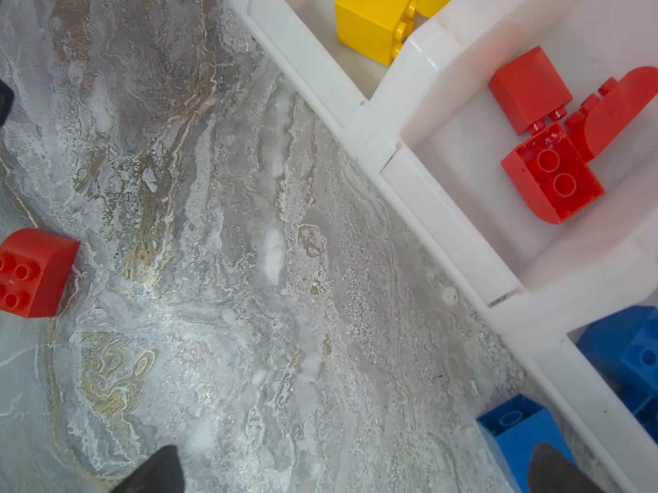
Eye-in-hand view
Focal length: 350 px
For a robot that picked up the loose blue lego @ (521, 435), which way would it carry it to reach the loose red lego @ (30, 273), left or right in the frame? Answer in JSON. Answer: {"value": "left"}
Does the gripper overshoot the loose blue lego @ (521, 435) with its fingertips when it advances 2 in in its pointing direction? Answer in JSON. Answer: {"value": false}
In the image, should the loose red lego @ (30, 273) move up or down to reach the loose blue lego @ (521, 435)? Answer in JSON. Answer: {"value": "down"}
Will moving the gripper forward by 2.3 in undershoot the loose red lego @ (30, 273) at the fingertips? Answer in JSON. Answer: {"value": true}
